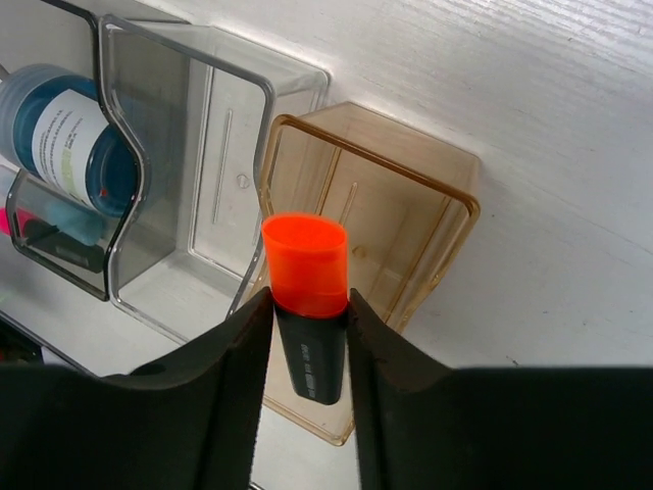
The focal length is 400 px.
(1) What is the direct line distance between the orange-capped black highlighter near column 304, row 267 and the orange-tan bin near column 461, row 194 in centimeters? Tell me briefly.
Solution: About 5.7 centimeters, straight-line.
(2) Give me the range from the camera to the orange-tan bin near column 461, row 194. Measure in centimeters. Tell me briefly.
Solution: It's about 13.0 centimeters away.
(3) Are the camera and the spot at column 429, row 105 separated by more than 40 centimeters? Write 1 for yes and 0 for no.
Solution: 0
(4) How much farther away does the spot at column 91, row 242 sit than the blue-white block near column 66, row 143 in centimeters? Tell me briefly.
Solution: That's about 11.3 centimeters.
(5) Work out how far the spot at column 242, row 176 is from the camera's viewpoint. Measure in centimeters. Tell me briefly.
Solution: That's 23.9 centimeters.
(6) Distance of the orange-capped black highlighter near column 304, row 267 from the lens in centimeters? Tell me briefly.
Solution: 12.7 centimeters, roughly.
